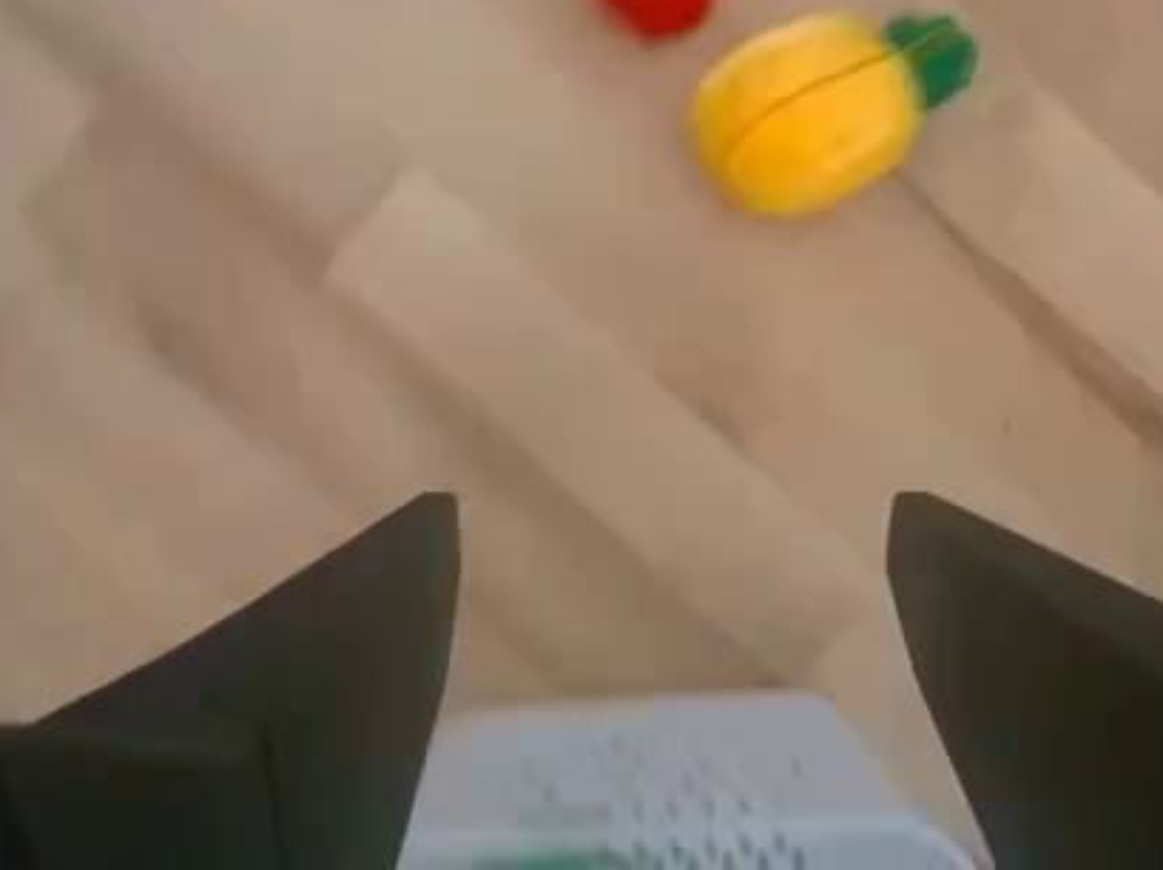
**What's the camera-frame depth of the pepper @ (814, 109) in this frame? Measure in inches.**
The pepper @ (814, 109) sits 8.8 in from the camera.

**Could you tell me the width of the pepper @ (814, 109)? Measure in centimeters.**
A grasp on the pepper @ (814, 109) requires a jaw opening of about 4.5 cm.

